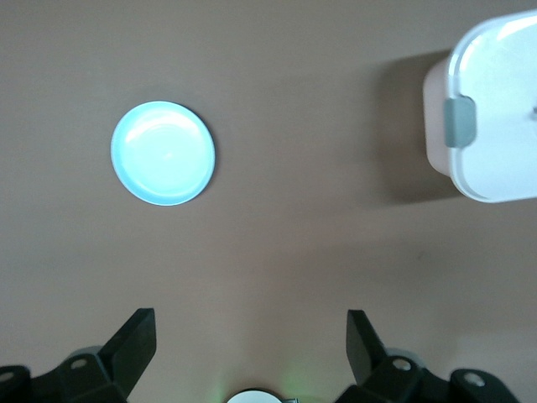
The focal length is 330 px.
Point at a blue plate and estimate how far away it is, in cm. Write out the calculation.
Position in the image: (163, 146)
Edges: (111, 153), (214, 153)
Size in pixels = 214 − 111 = 103 px
Actual size ≈ 18.6 cm
Distance from the camera = focal length × actual size / size in pixels = 330 × 18.6 / 103 = 59.6 cm
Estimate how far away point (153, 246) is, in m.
0.641
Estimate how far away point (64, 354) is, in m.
0.705
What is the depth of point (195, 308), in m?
0.672
